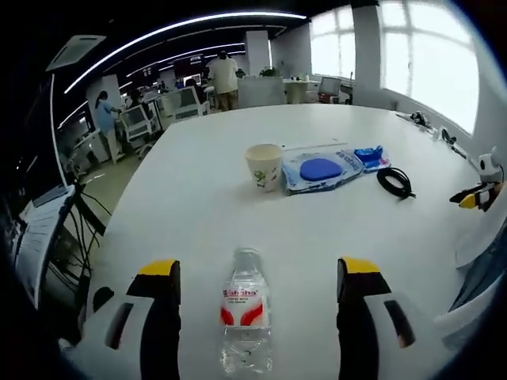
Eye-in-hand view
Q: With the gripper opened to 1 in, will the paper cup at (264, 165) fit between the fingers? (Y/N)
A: N
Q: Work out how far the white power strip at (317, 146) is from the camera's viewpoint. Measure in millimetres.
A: around 488 mm
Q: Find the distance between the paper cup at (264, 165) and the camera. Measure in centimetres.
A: around 29.6 cm
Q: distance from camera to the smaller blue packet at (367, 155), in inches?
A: around 15.4 in
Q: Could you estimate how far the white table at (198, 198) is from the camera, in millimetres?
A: around 345 mm
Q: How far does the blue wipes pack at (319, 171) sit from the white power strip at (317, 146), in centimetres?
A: around 15.9 cm
